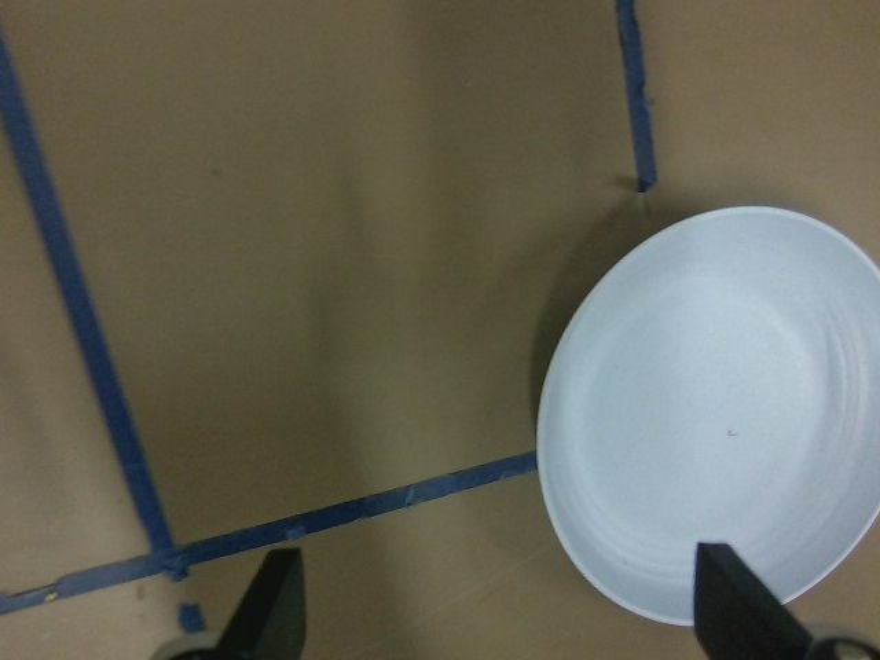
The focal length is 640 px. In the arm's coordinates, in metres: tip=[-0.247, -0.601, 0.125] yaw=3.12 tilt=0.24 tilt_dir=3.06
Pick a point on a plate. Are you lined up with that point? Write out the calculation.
Plate: at (710, 411)
Where the gripper would land: (407, 428)
Gap right in the image ≈ 0.152 m
Gap up in the image ≈ -0.005 m (as if seen from straight overhead; perspective puts the point's pixel above the landing spot)
Image right, in the arm's axes = (cos(yaw), sin(yaw)) = (cos(3.12), sin(3.12)) = (-1.000, 0.022)
Image up, in the arm's axes = (-sin(yaw), cos(yaw)) = (-0.022, -1.000)
Move = gap right × image right + gap up × image up = 0.152 × (-1.000, 0.022) + (-0.005) × (-0.022, -1.000) = (-0.152, 0.008) m
Goal = tip + move = (-0.247, -0.601) + (-0.152, 0.008) = (-0.399, -0.593) m
Distance to move = √((-0.152)² + 0.008²) = 0.152 m
Lined up (within 0.02 m)? 0.152 ≥ 0.02, so no
